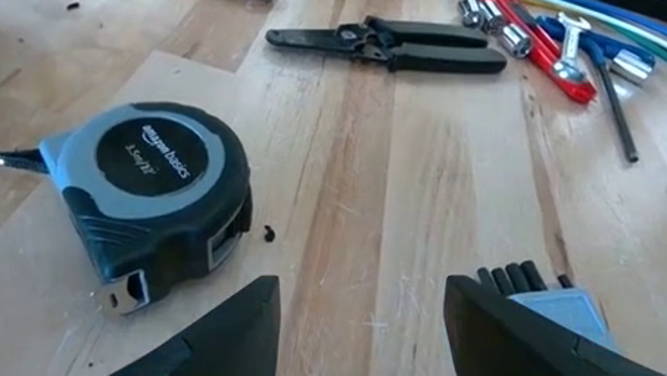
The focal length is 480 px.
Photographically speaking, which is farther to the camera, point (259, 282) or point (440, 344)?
point (440, 344)

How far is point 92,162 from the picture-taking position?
0.475 ft

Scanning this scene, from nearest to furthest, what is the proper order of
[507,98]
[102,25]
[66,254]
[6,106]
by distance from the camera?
[66,254], [6,106], [102,25], [507,98]

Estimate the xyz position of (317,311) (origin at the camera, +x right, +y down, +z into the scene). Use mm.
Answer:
(-6, 43, 163)

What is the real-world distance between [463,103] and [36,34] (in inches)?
9.15

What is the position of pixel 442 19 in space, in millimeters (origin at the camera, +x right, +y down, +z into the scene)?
(84, -128, 374)

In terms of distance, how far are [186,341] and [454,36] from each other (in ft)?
0.992

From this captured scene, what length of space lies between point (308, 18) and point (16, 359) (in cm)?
25.9

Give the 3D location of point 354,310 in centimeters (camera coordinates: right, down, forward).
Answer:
(0.7, 4.3, 16.7)

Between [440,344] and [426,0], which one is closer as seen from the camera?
[440,344]

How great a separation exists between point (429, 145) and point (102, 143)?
158 mm

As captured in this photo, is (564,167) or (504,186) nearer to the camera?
(504,186)

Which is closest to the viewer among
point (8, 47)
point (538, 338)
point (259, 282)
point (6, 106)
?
point (538, 338)

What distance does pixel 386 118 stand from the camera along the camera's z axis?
10.19 inches

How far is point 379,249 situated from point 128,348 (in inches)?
3.84

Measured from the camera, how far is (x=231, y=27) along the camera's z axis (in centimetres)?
28.8

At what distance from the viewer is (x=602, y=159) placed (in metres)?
0.283

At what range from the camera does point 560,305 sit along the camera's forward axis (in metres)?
0.171

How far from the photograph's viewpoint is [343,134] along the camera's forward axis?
0.239m

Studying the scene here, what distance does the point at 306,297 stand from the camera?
0.545 ft

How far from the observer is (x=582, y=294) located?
0.579 ft

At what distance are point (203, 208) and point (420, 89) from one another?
185 mm

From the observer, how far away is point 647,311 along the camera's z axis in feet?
0.660
